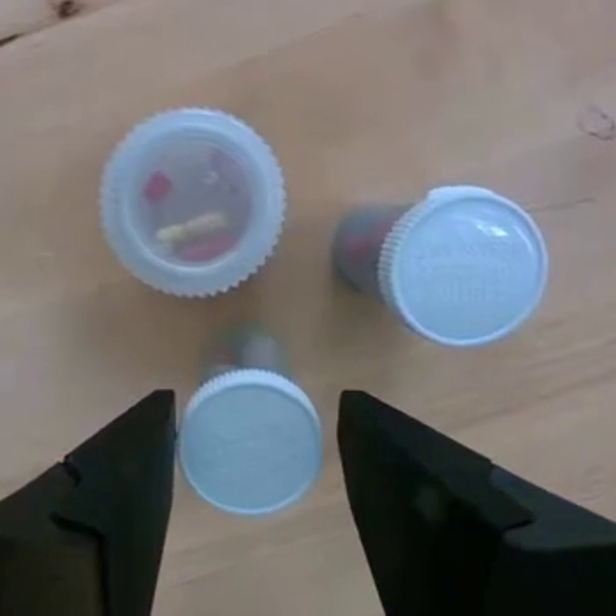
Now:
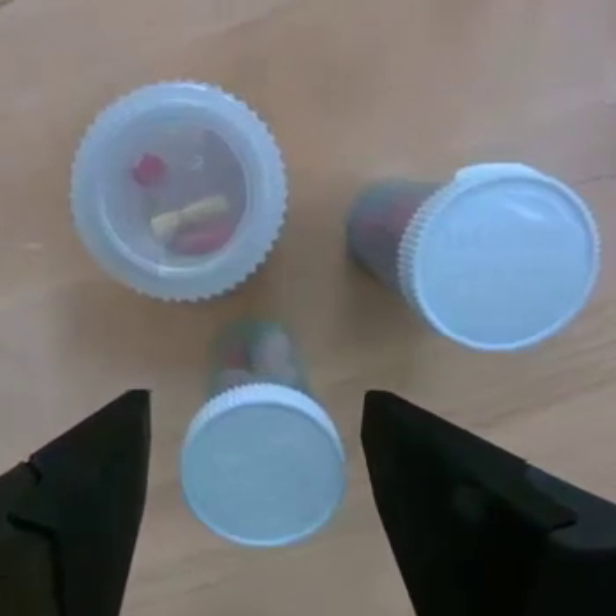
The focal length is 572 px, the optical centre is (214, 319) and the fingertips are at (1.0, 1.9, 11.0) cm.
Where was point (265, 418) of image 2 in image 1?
[254, 398]
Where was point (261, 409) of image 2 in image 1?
[251, 389]
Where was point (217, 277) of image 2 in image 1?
[224, 275]
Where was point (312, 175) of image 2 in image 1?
[304, 197]
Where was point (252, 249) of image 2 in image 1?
[254, 252]
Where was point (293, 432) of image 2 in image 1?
[278, 411]
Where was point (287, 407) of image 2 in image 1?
[274, 389]
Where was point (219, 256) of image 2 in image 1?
[225, 257]
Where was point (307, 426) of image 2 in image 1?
[290, 406]
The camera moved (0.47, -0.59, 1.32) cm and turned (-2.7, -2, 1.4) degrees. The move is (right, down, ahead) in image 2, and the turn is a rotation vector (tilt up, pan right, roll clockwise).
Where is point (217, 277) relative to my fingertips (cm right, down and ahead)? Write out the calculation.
Same point in image 1: (224, 275)
Lens distortion: small
With the camera's turn undone = (224, 275) rotated by (2.7, 2, -1.4) degrees = (243, 247)
Shift in y = 247 - 277 = -30 px
Pixels from centre = 247 - 319 = -72 px
Depth = (focal length * move down - pixels from centre * move ahead) / shift = (572 * (-0.59) - (-72) * 1.32) / (-30) = (-337.48 - (-95.04)) / (-30) = -242.44 / (-30) = 8.1 cm
Right of the camera = (x - centre x) * depth / focal length = (217 - 214) * 8.1 / 572 = 0.0 cm
Down from the camera = (y - centre y) * depth / focal length = (277 - 319) * 8.1 / 572 = -0.6 cm
From the fingertips = (right, down, depth) - fingertips = (0.0, -0.6, 8.1) - (1.0, 1.9, 11.0) = (-1.0, -2.5, -2.9) cm
Is that point where the fingertips would close? no
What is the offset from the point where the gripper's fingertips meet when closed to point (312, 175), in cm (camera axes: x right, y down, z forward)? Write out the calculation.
Same point in image 1: (304, 197)
Lens distortion: small, but the point shifts too little to triangulate reliably
Depth by eye ≈ 14.3 cm
Right of the camera = (x - centre x) * depth / focal length = (312 - 214) * 14.3 / 572 = 2.5 cm
Down from the camera = (y - centre y) * depth / focal length = (175 - 319) * 14.3 / 572 = -3.6 cm
From the fingertips = (right, down, depth) - fingertips = (2.5, -3.6, 14.3) - (1.0, 1.9, 11.0) = (1.5, -5.5, 3.3) cm
Is that point where the fingertips would close? no
